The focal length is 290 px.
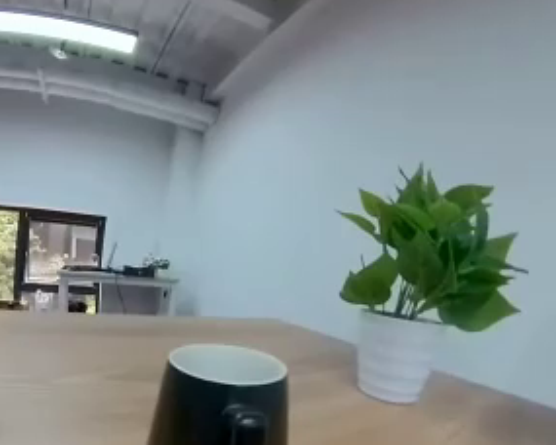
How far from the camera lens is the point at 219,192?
2457 mm

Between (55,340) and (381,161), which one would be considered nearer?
(55,340)

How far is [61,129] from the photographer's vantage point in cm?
261.7

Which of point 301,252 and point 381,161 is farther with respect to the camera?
point 301,252

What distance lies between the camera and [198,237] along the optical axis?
2.65 metres

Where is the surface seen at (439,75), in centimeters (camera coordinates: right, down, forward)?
(62.9, -60.5, 111.6)

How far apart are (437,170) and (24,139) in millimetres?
3379

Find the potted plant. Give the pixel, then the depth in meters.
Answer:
(424, 270), 0.306 meters

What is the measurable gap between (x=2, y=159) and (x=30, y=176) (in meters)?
0.34

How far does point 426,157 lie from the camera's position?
3.606 feet

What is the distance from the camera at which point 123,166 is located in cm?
292.7

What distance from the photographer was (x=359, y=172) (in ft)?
4.39

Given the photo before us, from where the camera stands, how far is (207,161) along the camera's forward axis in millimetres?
2799

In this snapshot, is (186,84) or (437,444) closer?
(437,444)

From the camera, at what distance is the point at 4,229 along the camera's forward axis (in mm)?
2177

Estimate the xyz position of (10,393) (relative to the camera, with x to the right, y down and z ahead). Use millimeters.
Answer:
(-231, 130, 164)

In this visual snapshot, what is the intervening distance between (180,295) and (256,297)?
1.22m

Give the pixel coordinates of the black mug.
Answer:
(219, 412)

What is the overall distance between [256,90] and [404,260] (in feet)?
7.41
